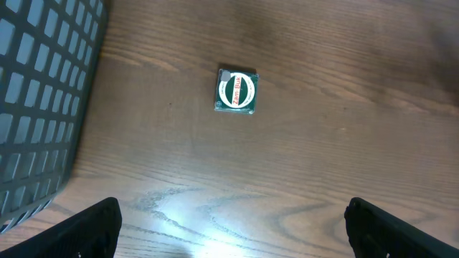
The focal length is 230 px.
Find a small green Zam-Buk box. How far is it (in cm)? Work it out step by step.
Pixel: (238, 82)
Edges: (234, 112), (238, 72)
Apparent span = √((238 - 234)² + (112 - 72)²) = 40 px
Physical span ≈ 6.3 cm
Distance = focal length × physical span / apparent span = 230 × 6.3 / 40 = 36.2 cm
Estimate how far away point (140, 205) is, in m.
0.360
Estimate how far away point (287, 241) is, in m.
0.378
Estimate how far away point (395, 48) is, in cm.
42.0
